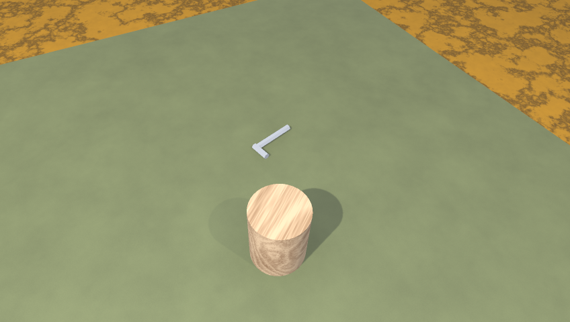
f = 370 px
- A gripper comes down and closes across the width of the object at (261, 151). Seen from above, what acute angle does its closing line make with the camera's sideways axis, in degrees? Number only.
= 44
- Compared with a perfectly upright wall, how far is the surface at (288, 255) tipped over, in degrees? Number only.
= 0
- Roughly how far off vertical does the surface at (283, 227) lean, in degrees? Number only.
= 90
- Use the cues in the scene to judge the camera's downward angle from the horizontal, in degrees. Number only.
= 50
